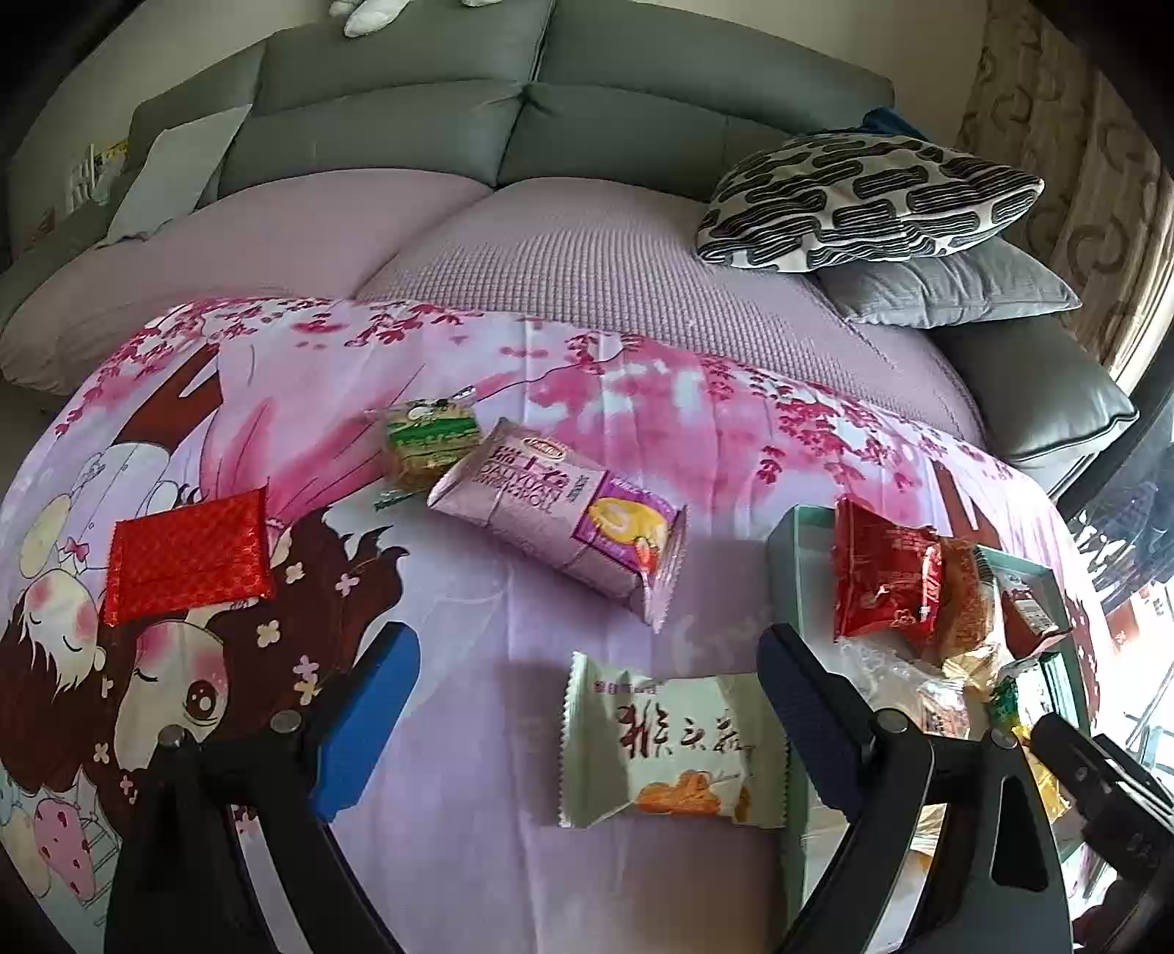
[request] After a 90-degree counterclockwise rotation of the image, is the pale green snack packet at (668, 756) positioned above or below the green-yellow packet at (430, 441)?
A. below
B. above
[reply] B.
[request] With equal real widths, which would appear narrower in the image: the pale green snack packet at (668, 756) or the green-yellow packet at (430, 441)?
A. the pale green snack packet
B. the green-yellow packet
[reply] B.
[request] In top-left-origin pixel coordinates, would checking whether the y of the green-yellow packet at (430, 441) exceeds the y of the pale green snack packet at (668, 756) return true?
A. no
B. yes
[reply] A.
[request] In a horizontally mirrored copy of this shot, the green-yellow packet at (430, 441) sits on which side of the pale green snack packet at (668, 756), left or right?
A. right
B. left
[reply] A.
